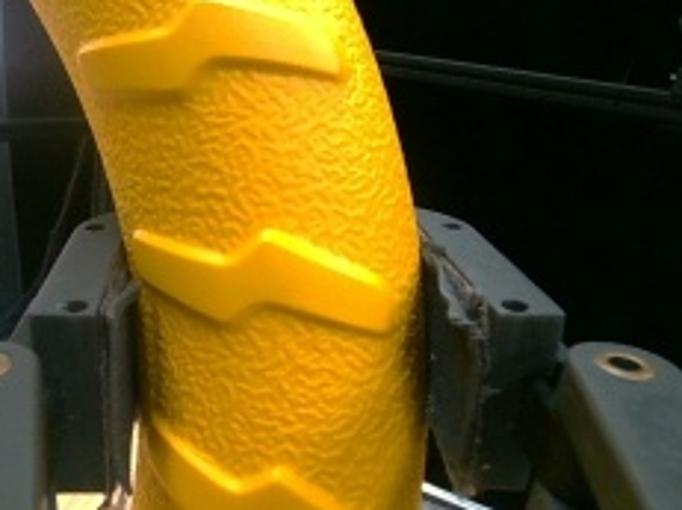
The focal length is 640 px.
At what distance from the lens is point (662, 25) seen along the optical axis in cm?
102.2

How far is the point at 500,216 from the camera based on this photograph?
3.847 feet

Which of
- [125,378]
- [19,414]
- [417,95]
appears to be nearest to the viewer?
[19,414]

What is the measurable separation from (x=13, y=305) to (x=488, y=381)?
189.2 cm

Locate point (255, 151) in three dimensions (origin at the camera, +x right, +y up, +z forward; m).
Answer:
(-0.011, 0.013, 0.080)

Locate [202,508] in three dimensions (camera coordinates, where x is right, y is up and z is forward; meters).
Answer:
(-0.019, -0.034, 0.084)

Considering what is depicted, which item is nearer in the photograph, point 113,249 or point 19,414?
point 19,414

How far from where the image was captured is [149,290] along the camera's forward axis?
85 mm

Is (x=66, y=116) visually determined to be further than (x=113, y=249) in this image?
Yes

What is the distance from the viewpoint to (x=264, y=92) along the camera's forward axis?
7.9 cm

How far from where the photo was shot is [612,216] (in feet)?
3.626

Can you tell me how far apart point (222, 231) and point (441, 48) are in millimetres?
1138

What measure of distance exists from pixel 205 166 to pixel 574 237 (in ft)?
3.689

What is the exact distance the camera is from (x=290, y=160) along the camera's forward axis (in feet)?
0.265

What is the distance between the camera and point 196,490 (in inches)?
3.29

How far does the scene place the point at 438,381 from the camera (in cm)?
9.5

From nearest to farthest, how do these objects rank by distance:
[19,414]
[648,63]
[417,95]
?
[19,414] < [648,63] < [417,95]

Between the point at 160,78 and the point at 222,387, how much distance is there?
0.133 ft

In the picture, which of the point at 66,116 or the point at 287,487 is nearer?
the point at 287,487

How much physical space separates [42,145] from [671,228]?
4.387ft

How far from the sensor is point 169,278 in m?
0.082

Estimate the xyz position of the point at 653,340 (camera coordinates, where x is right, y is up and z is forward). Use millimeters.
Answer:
(493, -139, 1125)

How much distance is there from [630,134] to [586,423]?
3.574 ft
